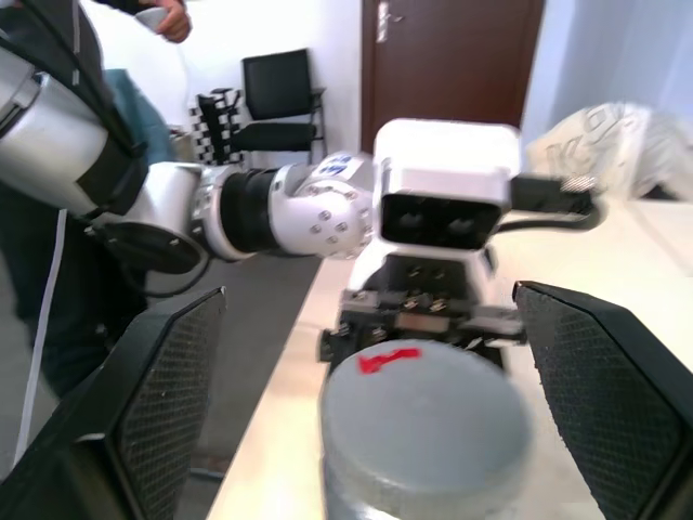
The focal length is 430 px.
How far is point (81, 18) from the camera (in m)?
0.241
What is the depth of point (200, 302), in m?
0.086
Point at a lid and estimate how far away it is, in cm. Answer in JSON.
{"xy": [422, 424], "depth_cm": 9.4}
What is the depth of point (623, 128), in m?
1.157
